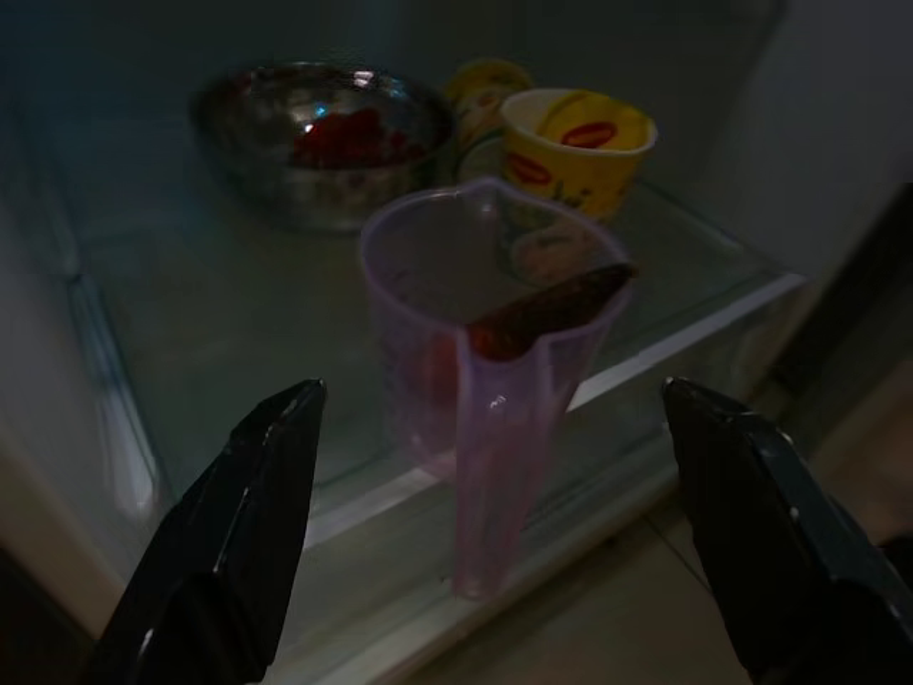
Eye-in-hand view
1. how wide the steel bowl is?
Options: 170 mm | 323 mm
170 mm
2. Which one is less deep in the scene, the steel bowl or the yellow cup at (588, 179)?
Options: the steel bowl | the yellow cup
the yellow cup
